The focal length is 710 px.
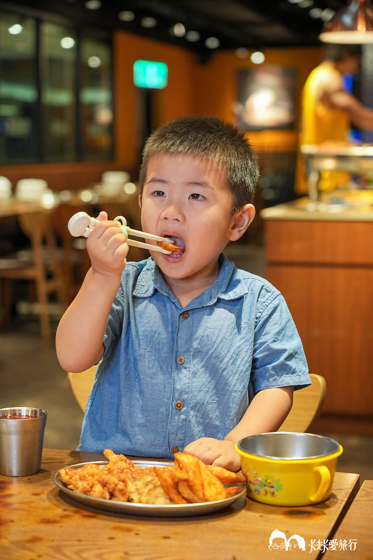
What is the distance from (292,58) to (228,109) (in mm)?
1580

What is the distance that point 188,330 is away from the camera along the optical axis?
1.26 m

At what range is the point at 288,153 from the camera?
13531 mm

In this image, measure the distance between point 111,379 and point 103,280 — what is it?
262 millimetres

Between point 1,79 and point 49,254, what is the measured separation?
9.57 feet

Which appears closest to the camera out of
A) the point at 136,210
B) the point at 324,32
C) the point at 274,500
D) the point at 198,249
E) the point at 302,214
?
the point at 274,500

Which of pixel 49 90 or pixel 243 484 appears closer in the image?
pixel 243 484

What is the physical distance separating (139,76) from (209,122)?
35.9ft

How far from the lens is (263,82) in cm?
1388

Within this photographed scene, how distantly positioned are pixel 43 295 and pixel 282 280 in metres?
2.60

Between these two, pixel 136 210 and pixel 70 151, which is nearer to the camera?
pixel 136 210

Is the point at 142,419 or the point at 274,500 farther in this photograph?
the point at 142,419

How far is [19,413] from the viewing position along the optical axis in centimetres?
109

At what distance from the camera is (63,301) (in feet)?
20.1

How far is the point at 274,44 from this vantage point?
13711 mm

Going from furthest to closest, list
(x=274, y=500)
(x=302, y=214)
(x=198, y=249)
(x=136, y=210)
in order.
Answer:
(x=136, y=210) > (x=302, y=214) > (x=198, y=249) > (x=274, y=500)

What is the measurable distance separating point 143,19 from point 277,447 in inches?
441

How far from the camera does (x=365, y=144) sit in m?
4.61

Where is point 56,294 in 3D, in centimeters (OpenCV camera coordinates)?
(-130, 15, 706)

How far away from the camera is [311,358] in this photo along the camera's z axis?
3566 millimetres

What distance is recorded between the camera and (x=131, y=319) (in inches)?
51.1

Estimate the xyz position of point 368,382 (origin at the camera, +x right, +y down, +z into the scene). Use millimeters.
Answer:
(912, 512, 3529)

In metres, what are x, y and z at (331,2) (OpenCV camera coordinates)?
(2.10, -4.01, 10.20)
